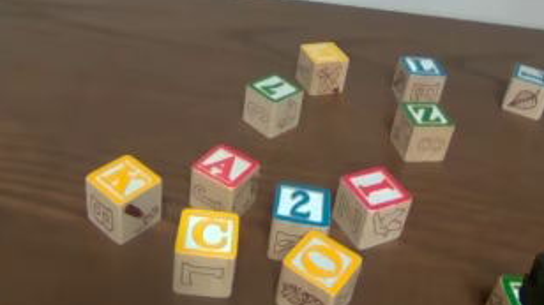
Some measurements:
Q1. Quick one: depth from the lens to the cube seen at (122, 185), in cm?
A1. 30.4 cm

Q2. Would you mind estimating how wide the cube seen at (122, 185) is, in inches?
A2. 1.7 in

